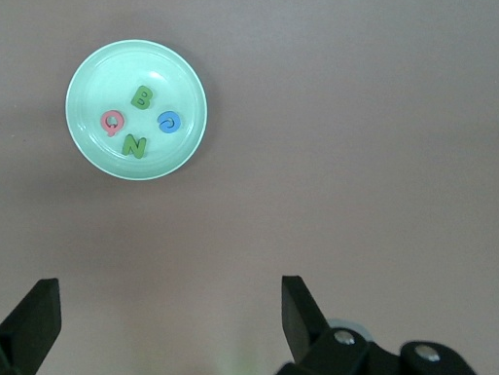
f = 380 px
image from the wrist: is it up or down to get on the pale green plate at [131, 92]
Up.

After going 20 centimetres forward, am I still short of the small green letter at [131, 145]? Return a boolean.
True

Distance from the jaw tips to the pale green plate along the approach axis? A rough figure will do.
39 centimetres.

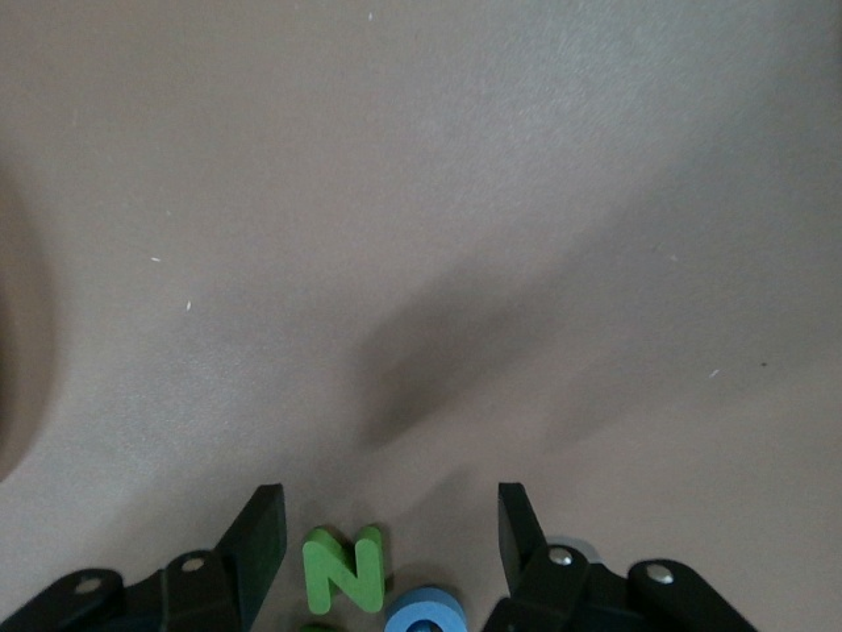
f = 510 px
image from the wrist: is it up or down to get on the green letter at [332, 569]
Down.

After going 1.2 centimetres forward, am I still short of the green letter at [332, 569]? Return a boolean.
True

